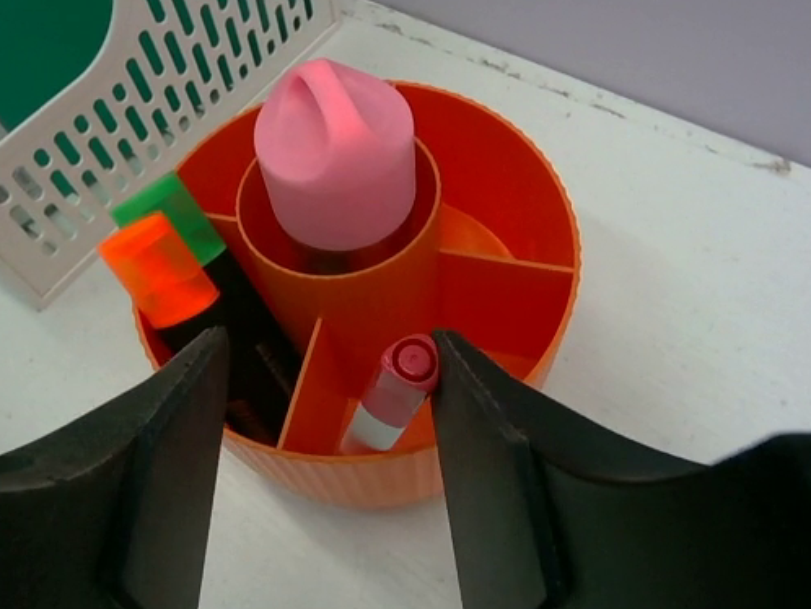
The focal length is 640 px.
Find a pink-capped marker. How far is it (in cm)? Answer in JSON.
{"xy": [393, 386], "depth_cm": 13.5}
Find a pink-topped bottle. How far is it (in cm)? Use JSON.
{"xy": [341, 171], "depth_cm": 15.5}
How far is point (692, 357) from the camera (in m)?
0.268
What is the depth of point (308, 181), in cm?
15.6
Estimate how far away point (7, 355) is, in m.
0.314
